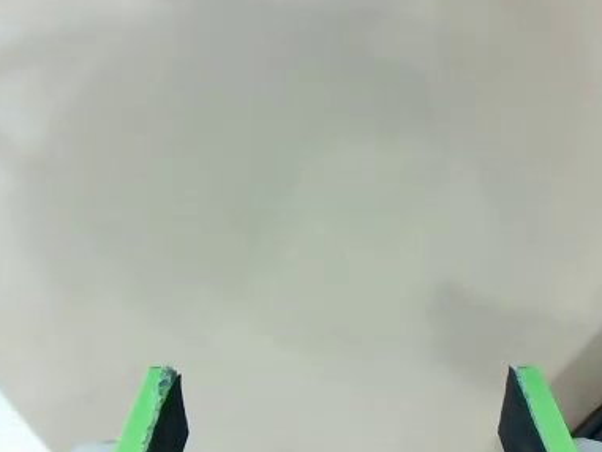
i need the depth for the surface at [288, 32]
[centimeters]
33.4 cm

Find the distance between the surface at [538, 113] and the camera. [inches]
11.8 in

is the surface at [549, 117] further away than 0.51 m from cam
no

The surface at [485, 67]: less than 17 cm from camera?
no

